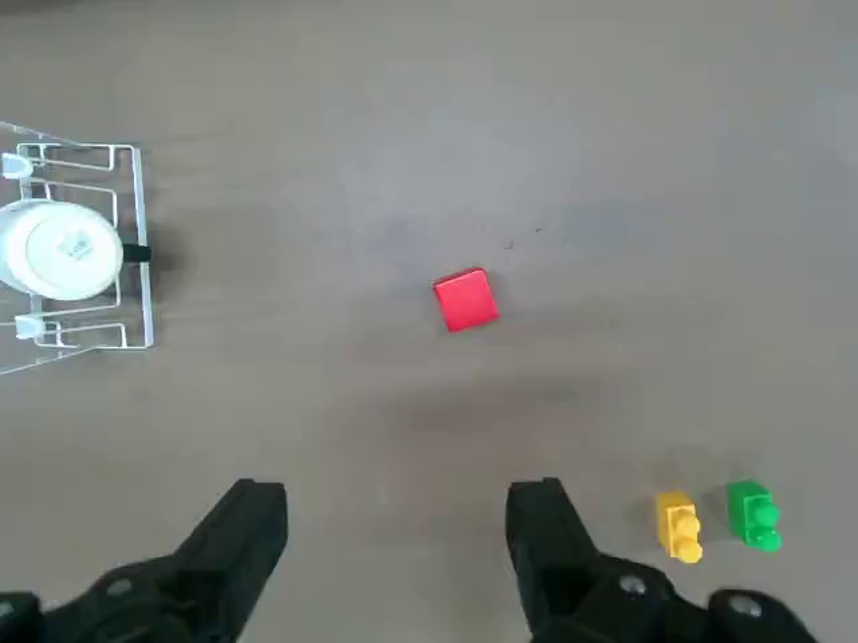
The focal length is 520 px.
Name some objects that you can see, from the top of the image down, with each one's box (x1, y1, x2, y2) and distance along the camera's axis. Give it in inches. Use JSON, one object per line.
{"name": "white wire dish rack", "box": [0, 122, 154, 375], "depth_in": 22.7}
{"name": "white cup", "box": [0, 200, 123, 300], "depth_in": 18.1}
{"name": "red cube", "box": [433, 268, 500, 332], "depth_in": 19.4}
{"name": "green toy brick", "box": [727, 480, 782, 552], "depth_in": 22.9}
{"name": "yellow toy brick", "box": [656, 492, 702, 564], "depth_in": 23.1}

